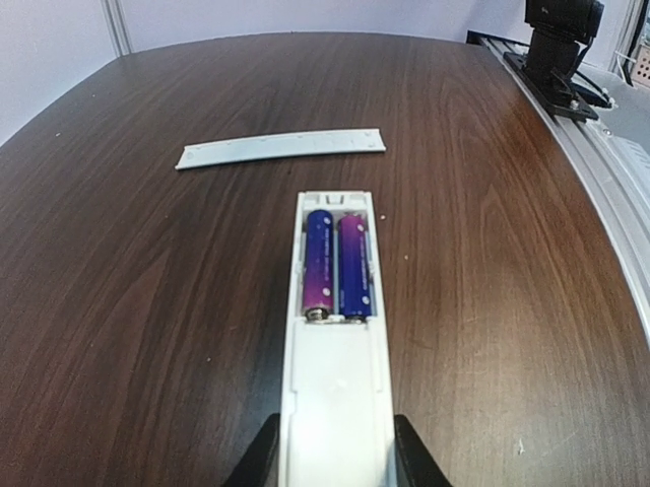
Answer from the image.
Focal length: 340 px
Q: Please report the distance between the lens and the batteries at pixel <336, 264>.
A: 115 millimetres
Q: Please report the distance between the lens and the spot at pixel <450, 337>.
A: 140 millimetres
Q: Please report the distance between the lens and the remote at pixel <337, 396>.
A: 84 millimetres
